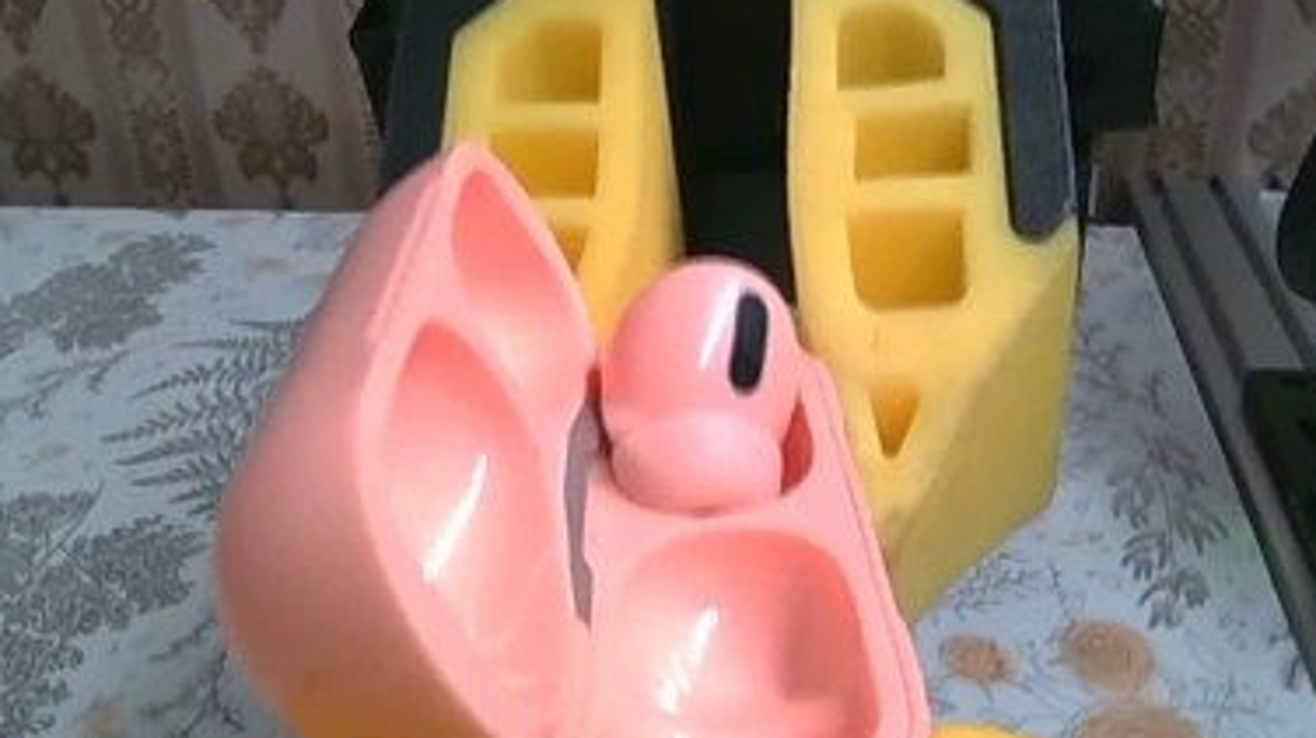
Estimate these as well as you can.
Prompt: Towing the lid and the earbud at (701, 375) away from the lens together, is the lid the trailing one?
Response: Yes.

Prompt: After a quarter turn to the left, which edge would the lid be closer to, the bottom or top?
Response: Bottom.

Prompt: If someone pokes the left side of the earbud at (701, 375) from the camera's perspective, does it slide farther or closer with respect to the lid?
Response: Farther.

Prompt: Judging sizes from this photo as if everything were the same distance away, would you underestimate or overestimate the size of the lid relative to the earbud at (701, 375)?
Response: Overestimate.

